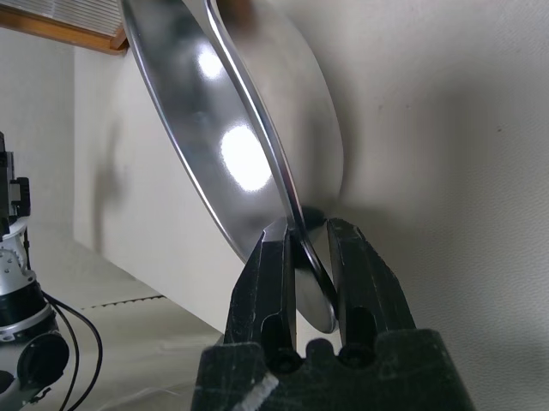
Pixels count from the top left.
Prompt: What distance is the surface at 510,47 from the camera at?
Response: 89mm

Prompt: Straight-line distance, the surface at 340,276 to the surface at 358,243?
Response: 10mm

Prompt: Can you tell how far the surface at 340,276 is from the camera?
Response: 79mm

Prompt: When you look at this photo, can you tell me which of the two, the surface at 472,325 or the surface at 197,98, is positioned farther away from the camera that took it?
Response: The surface at 197,98

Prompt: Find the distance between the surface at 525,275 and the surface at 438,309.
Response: 26mm

